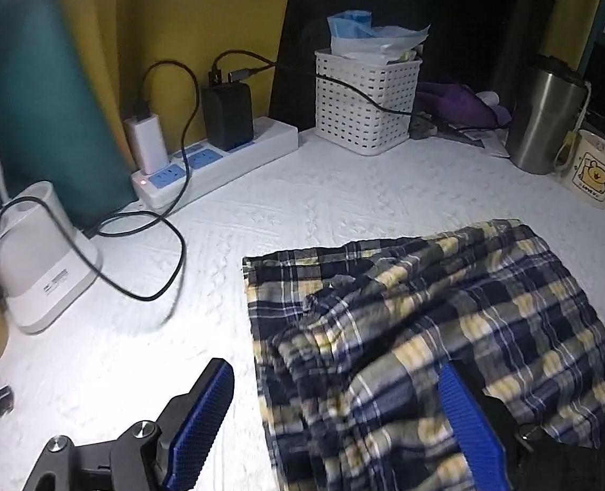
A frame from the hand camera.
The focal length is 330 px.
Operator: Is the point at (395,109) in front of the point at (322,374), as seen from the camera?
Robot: no
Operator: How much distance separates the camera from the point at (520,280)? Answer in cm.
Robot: 19
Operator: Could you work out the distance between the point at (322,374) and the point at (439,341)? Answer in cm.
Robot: 6
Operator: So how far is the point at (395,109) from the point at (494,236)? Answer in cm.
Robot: 22
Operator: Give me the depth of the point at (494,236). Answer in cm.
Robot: 20
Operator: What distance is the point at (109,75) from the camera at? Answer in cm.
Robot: 21
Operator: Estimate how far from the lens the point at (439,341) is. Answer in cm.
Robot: 15
